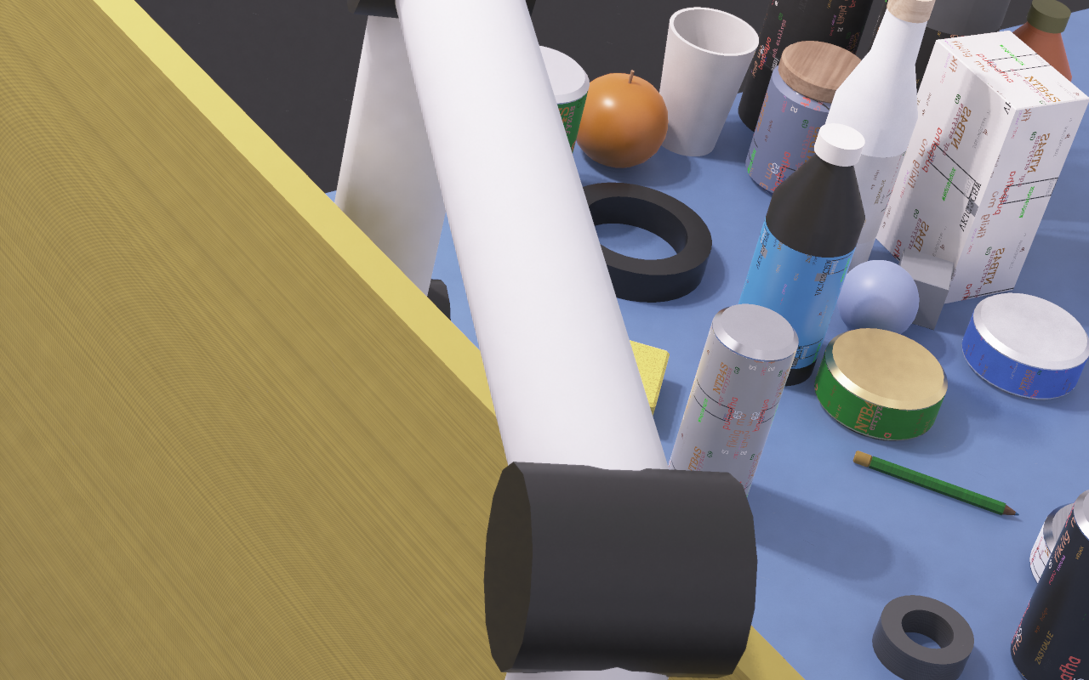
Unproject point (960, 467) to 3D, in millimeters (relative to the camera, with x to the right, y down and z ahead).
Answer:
(276, 85, 1515)

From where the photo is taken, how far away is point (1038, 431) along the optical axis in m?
1.564

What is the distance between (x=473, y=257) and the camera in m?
0.874

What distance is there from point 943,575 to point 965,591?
0.017 metres

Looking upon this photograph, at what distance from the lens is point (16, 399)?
4.496 ft

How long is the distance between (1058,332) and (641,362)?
31.6 centimetres

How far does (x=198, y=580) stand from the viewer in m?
1.232

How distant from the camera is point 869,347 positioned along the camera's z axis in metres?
1.542

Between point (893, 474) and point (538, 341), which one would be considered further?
point (893, 474)

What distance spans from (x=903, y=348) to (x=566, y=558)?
837 mm

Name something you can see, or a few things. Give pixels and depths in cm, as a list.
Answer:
- cup [703,76]: 170.4 cm
- cube [928,284]: 161.5 cm

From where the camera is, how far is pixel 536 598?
74.5 cm

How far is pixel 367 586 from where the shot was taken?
1.087 meters

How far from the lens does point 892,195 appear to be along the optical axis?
5.547 feet

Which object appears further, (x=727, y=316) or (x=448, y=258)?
(x=448, y=258)

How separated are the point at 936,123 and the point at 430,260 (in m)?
0.622

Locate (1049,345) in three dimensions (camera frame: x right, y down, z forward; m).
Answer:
(0.350, 0.004, 1.586)

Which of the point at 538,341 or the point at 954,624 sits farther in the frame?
the point at 954,624
